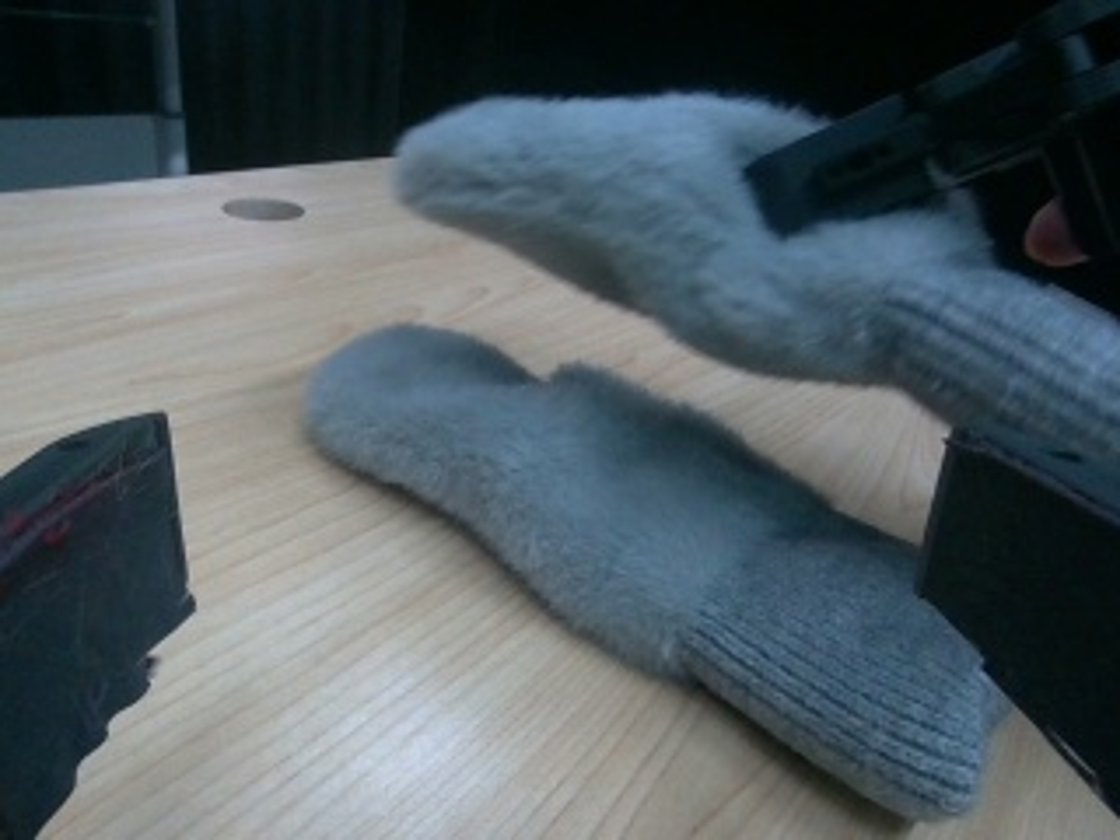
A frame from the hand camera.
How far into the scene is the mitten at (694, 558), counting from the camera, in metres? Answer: 0.190
